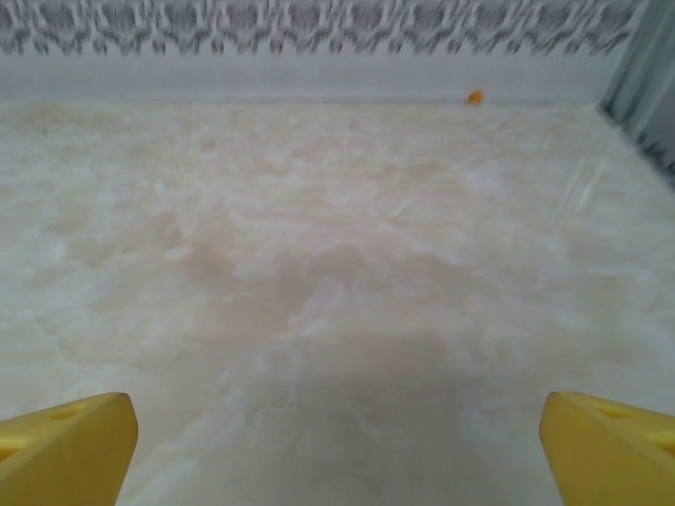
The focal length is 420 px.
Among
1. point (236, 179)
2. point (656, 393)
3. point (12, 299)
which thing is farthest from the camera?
point (236, 179)

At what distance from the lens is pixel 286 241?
27.5 cm

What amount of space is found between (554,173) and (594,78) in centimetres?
18.9

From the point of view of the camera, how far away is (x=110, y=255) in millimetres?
267

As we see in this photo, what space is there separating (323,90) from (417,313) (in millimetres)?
304

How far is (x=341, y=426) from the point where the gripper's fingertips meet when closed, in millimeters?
106

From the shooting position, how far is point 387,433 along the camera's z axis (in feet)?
0.62

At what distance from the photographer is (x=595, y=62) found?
1.391 feet

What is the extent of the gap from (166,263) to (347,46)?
0.29 meters

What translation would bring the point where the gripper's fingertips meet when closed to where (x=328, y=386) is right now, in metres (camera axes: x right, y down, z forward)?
(-0.005, 0.028, 0.111)

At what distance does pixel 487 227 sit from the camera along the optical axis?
285 millimetres

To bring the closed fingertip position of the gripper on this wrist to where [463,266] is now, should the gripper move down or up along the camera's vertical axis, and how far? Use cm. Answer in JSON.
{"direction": "up", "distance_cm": 3.0}

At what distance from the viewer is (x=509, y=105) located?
1.350 ft

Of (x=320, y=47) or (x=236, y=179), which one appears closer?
(x=236, y=179)

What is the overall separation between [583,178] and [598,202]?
30 millimetres

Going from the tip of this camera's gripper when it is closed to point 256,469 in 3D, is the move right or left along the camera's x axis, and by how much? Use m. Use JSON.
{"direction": "left", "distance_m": 0.035}

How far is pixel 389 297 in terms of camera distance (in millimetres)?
243

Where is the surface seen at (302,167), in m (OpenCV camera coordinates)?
(-0.029, -0.073, 0.336)

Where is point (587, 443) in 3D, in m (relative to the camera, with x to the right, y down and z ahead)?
(0.048, 0.036, 0.079)

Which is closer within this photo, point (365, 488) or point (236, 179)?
point (365, 488)

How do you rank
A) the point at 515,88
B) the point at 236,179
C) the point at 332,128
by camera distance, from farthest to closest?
the point at 515,88
the point at 332,128
the point at 236,179

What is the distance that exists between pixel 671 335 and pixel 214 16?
44.2 cm

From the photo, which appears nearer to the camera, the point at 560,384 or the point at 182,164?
the point at 560,384

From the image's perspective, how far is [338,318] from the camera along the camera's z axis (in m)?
0.23

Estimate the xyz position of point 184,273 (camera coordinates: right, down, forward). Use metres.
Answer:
(-0.095, 0.010, 0.256)

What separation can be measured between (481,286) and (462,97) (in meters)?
0.28

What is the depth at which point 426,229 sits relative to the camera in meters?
0.28
